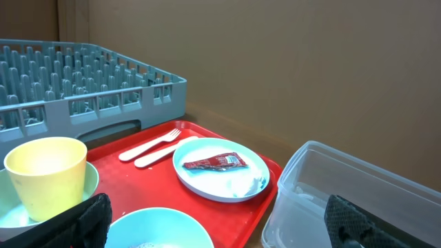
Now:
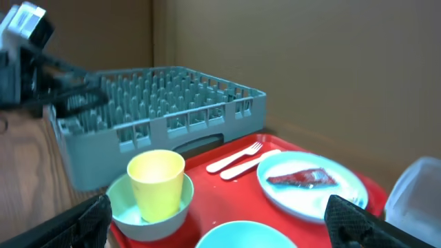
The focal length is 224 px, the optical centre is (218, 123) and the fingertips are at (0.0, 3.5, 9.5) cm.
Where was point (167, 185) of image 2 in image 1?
[62, 177]
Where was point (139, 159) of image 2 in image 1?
[23, 149]
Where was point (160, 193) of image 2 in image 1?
[53, 186]
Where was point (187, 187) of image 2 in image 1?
[91, 178]
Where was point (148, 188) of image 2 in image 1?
[35, 182]
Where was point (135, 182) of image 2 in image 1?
[16, 175]
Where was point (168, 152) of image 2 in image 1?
[66, 140]
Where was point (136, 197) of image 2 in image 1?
[20, 193]
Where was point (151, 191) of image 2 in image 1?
[41, 185]
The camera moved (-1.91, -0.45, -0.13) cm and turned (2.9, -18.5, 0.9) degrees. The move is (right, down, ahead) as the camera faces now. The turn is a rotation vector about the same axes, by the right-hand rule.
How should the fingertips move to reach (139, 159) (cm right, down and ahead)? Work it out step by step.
Same point in image 1: (23, 149)
Lens distortion: small
Corrected for the turn = (23, 149) rotated by (-2.9, 18.5, -0.9) degrees = (125, 157)
Shift in x = 125 - 139 = -14 px
Pixels from centre = 125 - 218 = -93 px
Depth = (focal length · move right - pixels from centre · move ahead) / shift = (224 · (-1.91) - (-93) · (-0.13)) / (-14) = (-427.84 - 12.09) / (-14) = -439.93 / (-14) = 31.4 cm
Right of the camera = (x - centre x) · depth / focal length = (139 - 218) · 31.4 / 224 = -11.1 cm
Down from the camera = (y - centre y) · depth / focal length = (159 - 123) · 31.4 / 224 = 5.0 cm
Offset = (right, down, depth) - fingertips = (-11.1, 5.0, 31.4) - (0.0, 3.5, 9.5) = (-11.1, 1.5, 21.9) cm
Would closing now pinch that exact spot? no
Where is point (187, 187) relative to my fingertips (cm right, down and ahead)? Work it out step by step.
Same point in image 1: (91, 178)
Lens distortion: small, but there's too little parallax to triangulate reliably
Depth by eye ≈ 32.8 cm
Right of the camera = (x - centre x) · depth / focal length = (187 - 218) · 32.8 / 224 = -4.5 cm
Down from the camera = (y - centre y) · depth / focal length = (187 - 123) · 32.8 / 224 = 9.4 cm
Offset = (right, down, depth) - fingertips = (-4.5, 9.4, 32.8) - (0.0, 3.5, 9.5) = (-4.5, 5.9, 23.3) cm
Would closing now pinch that exact spot? no
